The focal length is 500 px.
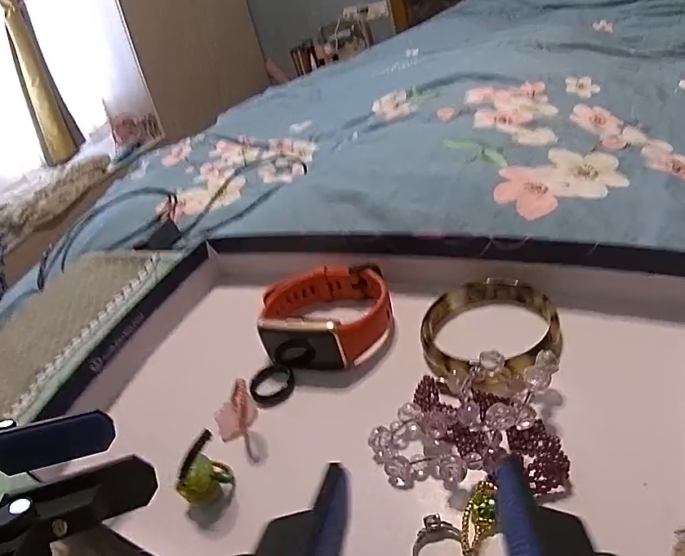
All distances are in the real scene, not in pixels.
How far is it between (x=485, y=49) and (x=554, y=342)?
948 mm

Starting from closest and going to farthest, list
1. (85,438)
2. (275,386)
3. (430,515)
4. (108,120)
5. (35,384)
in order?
(430,515)
(85,438)
(275,386)
(35,384)
(108,120)

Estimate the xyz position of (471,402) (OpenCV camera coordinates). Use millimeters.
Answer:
(48, 46, 179)

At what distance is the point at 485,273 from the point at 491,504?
0.390ft

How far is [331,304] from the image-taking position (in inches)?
10.58

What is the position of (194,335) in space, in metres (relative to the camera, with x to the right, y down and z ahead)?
(-0.088, 0.031, 0.288)

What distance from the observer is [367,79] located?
3.545 feet

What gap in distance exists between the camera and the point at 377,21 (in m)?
2.302

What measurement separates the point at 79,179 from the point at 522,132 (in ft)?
6.774

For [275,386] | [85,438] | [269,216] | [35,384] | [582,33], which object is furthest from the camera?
[582,33]

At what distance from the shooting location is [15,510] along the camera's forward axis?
0.110m

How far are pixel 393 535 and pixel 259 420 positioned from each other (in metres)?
0.086

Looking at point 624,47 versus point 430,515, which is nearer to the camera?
point 430,515

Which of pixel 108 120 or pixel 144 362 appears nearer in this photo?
pixel 144 362

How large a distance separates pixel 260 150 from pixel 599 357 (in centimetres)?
87.5

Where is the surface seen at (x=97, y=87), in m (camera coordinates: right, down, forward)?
(-1.337, -1.052, 2.343)

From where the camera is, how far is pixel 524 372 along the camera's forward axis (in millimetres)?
176

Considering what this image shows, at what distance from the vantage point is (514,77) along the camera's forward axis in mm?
740

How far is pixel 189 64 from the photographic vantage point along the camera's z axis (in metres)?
2.385

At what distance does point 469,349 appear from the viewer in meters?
0.210

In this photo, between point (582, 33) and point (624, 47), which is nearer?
point (624, 47)

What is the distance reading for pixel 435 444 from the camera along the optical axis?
172mm

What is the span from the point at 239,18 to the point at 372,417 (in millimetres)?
2922
